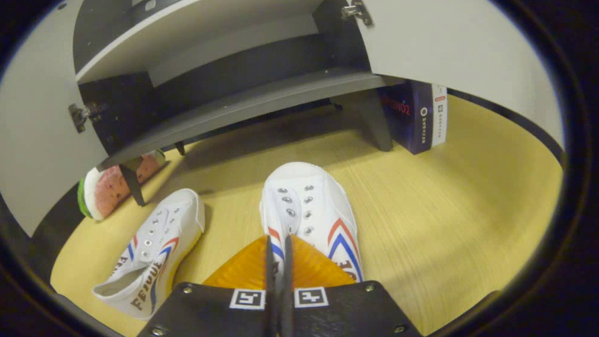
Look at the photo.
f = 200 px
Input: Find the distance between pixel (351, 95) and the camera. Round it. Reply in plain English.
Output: Roughly 24 centimetres from the viewpoint.
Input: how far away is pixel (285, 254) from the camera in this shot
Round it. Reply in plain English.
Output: I'd estimate 11 centimetres.
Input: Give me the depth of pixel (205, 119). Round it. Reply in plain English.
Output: It's roughly 21 centimetres from the lens.
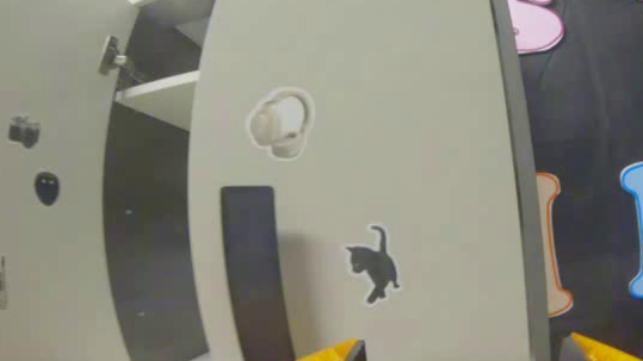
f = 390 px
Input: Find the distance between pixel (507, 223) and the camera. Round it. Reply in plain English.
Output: Roughly 28 centimetres from the viewpoint.
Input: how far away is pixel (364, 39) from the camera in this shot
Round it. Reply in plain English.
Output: I'd estimate 28 centimetres.
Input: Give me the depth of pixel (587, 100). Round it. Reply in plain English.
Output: It's roughly 60 centimetres from the lens.
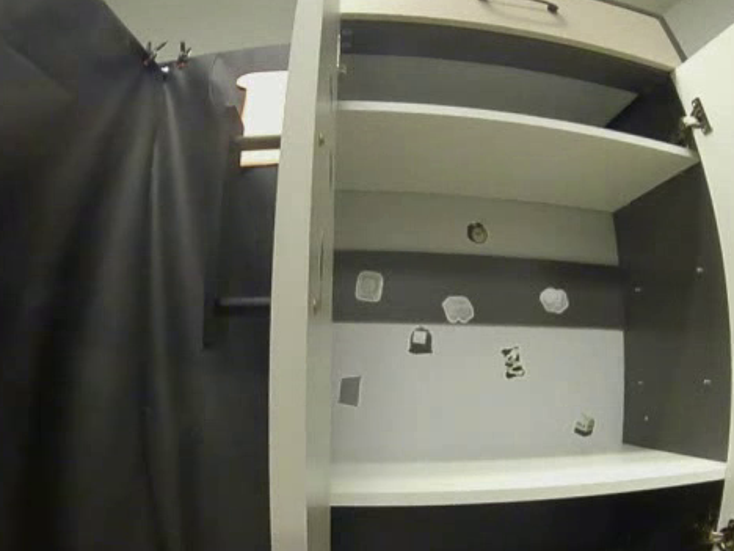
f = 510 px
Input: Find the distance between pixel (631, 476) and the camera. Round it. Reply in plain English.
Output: Roughly 42 centimetres from the viewpoint.
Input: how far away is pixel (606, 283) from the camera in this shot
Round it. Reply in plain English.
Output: I'd estimate 73 centimetres.
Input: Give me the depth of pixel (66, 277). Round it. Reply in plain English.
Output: It's roughly 72 centimetres from the lens.
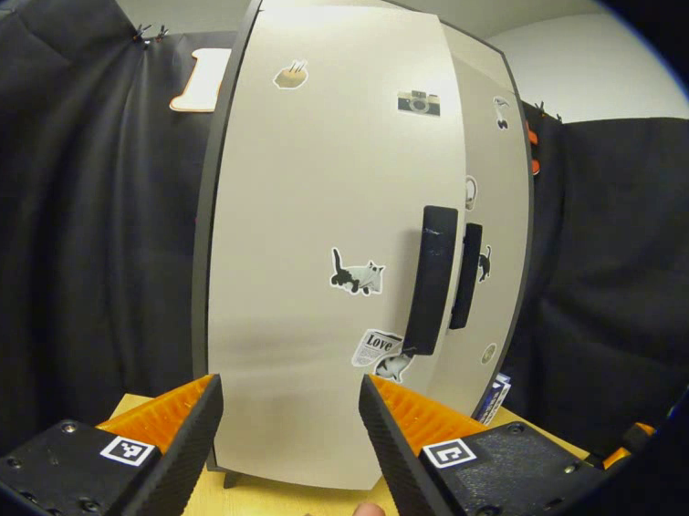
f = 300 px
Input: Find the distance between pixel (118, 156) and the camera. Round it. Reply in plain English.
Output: Roughly 53 centimetres from the viewpoint.
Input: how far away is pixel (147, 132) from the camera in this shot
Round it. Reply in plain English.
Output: I'd estimate 56 centimetres.
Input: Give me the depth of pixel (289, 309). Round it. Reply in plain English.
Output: It's roughly 23 centimetres from the lens.
